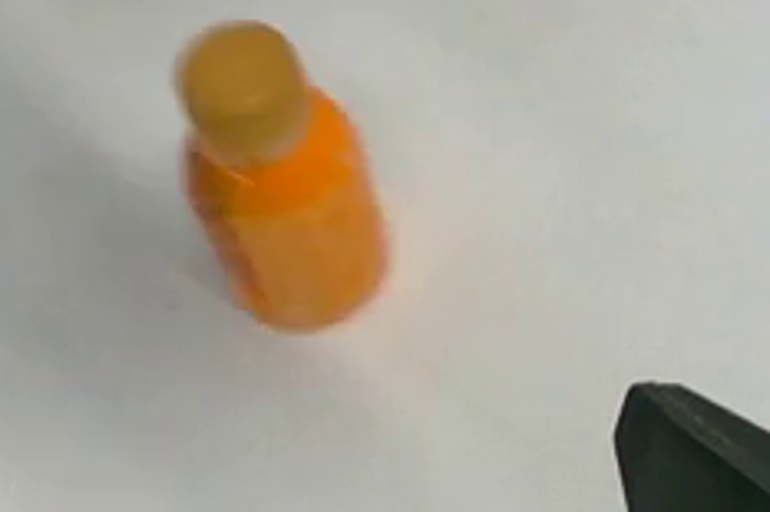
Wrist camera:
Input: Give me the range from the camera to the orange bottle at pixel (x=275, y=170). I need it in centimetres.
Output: It's roughly 41.9 centimetres from the lens.
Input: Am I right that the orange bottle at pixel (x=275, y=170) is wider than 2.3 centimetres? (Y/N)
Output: Y.
